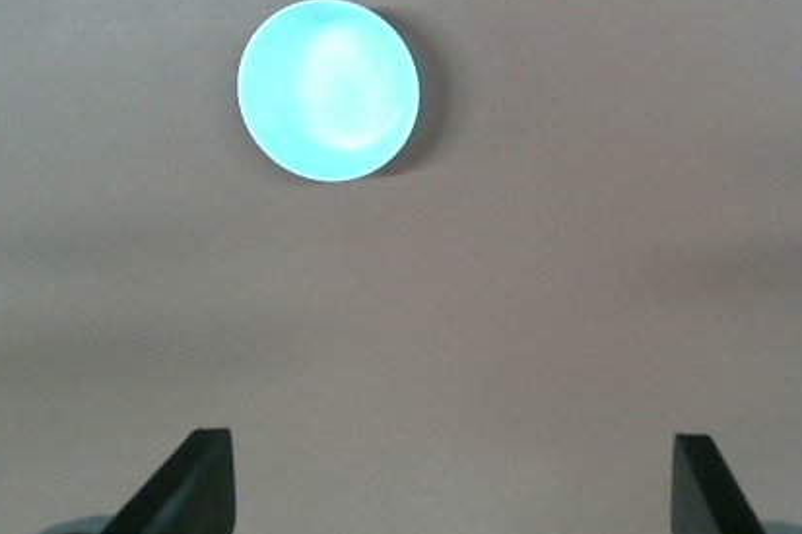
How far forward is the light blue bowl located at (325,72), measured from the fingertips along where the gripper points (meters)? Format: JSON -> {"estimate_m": 0.378}
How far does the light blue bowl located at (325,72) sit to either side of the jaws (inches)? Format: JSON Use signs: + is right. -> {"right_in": -4.5}
